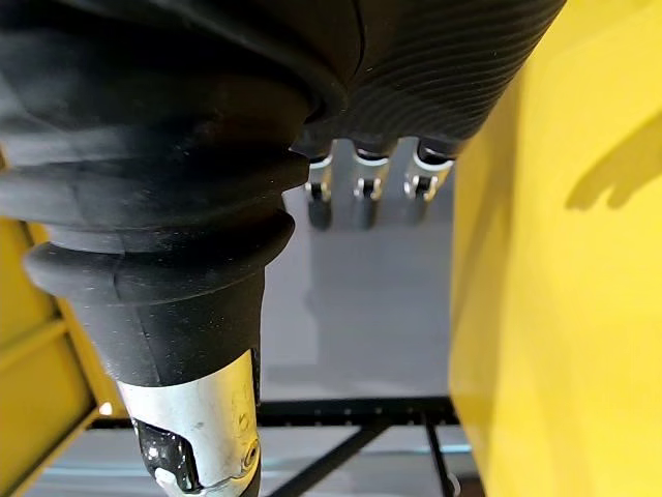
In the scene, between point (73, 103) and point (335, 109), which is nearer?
point (73, 103)

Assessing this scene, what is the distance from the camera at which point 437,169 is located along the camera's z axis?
143 mm

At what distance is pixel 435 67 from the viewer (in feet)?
0.229

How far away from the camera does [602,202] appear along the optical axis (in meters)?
0.146

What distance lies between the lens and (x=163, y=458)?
0.260 ft

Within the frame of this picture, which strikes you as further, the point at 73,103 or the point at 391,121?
the point at 391,121

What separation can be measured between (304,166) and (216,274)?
3.3 centimetres

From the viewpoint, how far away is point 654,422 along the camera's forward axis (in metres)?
0.123

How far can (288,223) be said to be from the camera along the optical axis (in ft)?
0.239

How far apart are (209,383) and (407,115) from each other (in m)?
0.085

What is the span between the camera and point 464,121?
3.48 inches

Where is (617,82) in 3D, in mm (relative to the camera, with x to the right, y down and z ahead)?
(126, -77, 130)

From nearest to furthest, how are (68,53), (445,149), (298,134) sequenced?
(68,53) → (298,134) → (445,149)

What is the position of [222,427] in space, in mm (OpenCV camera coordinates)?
(-26, 43, 81)

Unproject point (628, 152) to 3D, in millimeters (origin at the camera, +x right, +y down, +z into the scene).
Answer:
(128, -46, 129)

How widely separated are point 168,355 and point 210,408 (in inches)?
0.79

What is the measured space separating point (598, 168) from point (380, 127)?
0.420ft

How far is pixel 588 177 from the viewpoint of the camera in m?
0.154

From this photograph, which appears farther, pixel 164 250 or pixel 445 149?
pixel 445 149

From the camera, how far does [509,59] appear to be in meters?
0.069

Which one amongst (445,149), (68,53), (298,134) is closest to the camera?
(68,53)

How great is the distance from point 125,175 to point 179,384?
4.7 centimetres
